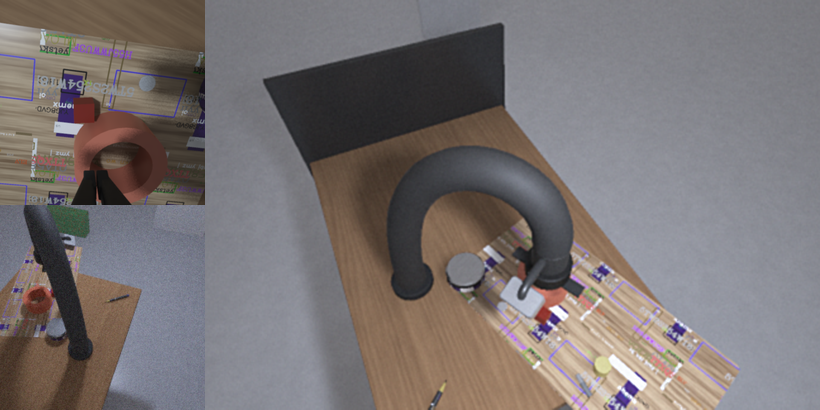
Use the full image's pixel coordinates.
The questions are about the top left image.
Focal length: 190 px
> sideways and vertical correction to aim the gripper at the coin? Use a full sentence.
To line the gripper up with the coin, it should move 7.7 cm right and 2.7 cm up.
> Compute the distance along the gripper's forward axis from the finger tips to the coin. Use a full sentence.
The approach-axis offset between the TCP and the coin is 13.8 cm.
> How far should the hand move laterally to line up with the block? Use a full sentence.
I need to move sideways to line up with the block, and the move is 0.3 cm left.
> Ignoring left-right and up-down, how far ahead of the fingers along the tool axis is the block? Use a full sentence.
The approach depth from the fingertips to the block is about 11.4 cm.
